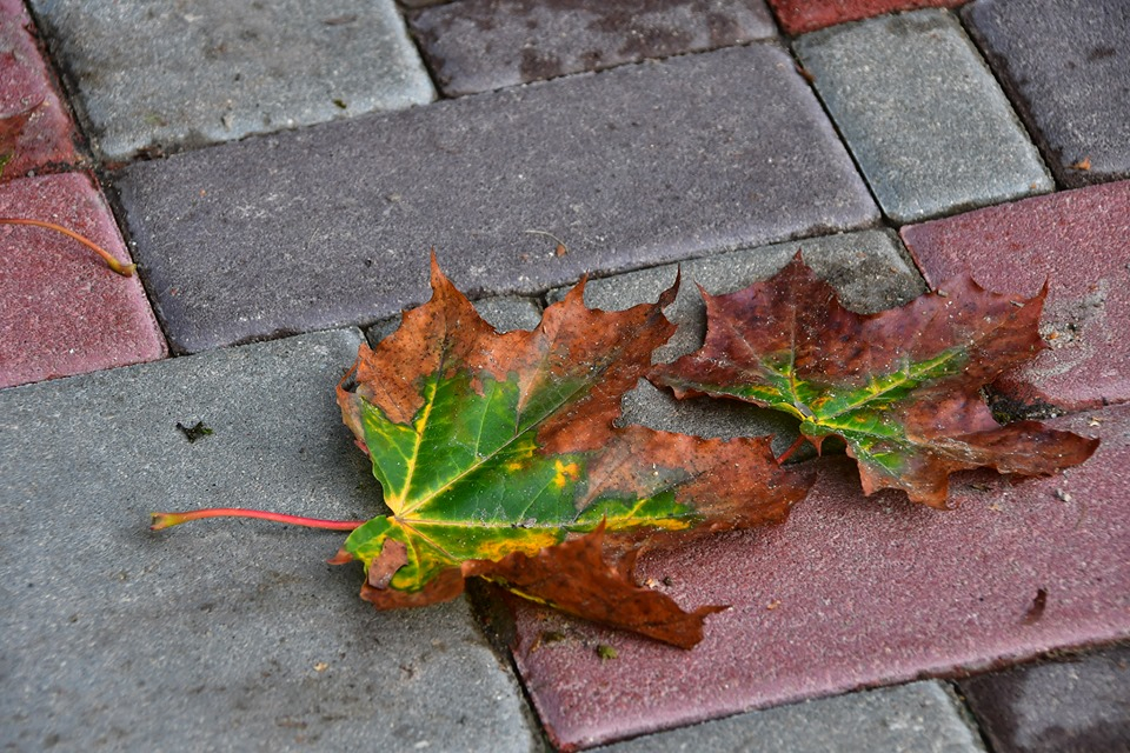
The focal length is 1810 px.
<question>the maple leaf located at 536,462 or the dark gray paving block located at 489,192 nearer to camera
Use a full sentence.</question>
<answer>The nearer to the camera, of the maple leaf located at 536,462 and the dark gray paving block located at 489,192, is the maple leaf.</answer>
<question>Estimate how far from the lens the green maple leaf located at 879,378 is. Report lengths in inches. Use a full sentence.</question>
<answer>From the lens, the green maple leaf located at 879,378 is about 19.5 inches away.</answer>
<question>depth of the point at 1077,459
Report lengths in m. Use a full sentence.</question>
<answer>Relative to the camera, the point at 1077,459 sits at a depth of 0.477 metres.</answer>
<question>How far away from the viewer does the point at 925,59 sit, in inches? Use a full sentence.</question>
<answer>In this image, the depth of the point at 925,59 is roughly 24.2 inches.</answer>
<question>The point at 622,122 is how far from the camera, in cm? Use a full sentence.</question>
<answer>Seen from the camera, the point at 622,122 lies at a depth of 59.3 centimetres.</answer>
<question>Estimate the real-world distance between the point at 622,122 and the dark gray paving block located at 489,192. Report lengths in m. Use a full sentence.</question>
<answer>The straight-line distance between the point at 622,122 and the dark gray paving block located at 489,192 is 0.055 metres.</answer>
